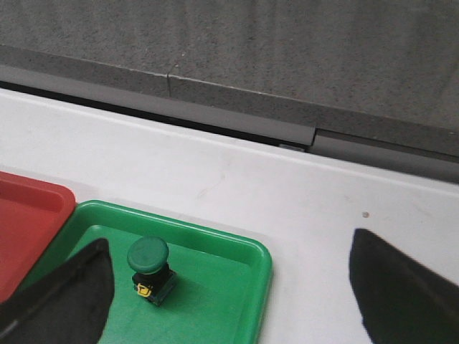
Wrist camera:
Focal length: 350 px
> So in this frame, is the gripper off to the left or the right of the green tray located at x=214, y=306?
right
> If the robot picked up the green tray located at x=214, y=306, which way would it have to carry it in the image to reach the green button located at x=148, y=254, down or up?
up
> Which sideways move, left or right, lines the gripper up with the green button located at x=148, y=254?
left
